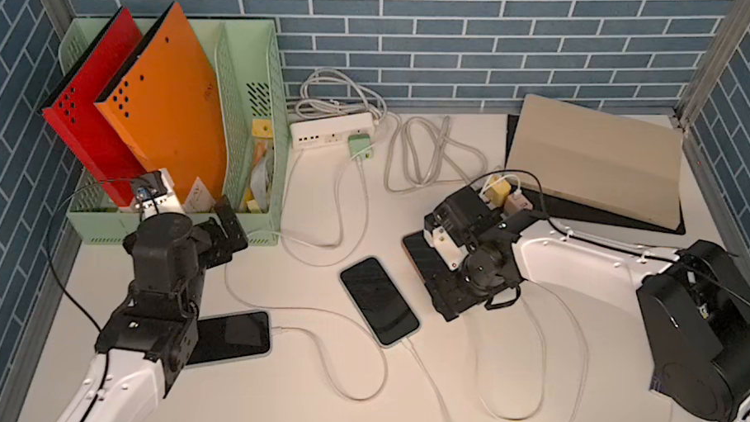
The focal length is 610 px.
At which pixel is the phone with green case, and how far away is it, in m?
(374, 298), 0.967 m
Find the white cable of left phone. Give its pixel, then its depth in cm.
(330, 311), 96.2 cm
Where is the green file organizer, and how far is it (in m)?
(79, 38), 1.002 m
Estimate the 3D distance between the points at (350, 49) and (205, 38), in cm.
27.3
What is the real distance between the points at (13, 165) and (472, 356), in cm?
75.9
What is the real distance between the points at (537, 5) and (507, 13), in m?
0.054
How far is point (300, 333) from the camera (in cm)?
93.6
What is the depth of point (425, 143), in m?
1.190
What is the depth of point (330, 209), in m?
1.084
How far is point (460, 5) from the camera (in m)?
1.075
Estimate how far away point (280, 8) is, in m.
1.089
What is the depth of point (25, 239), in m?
0.987
